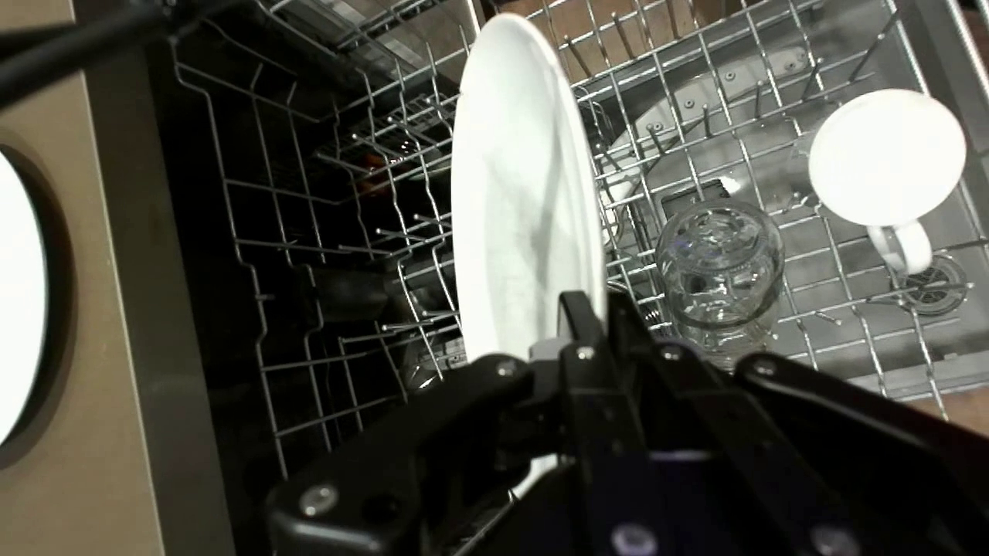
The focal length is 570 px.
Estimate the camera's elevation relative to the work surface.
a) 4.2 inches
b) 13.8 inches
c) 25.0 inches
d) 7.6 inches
d
